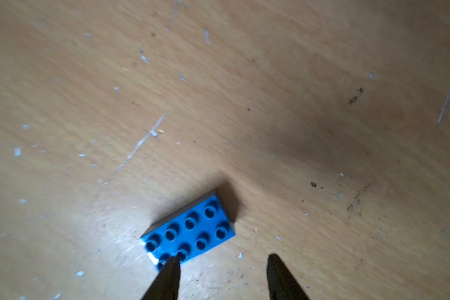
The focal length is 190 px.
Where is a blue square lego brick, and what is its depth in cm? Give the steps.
Location: (196, 228)
Edges: (148, 255), (225, 212)
Span in pixels = sqrt((225 - 148)^2 + (255 - 212)^2) = 88 px
Physical span ≈ 6.3 cm
Depth = focal length * physical span / span in pixels = 190 * 6.3 / 88 = 13.6 cm
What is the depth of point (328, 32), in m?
0.141
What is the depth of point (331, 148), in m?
0.148
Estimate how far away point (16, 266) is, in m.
0.164
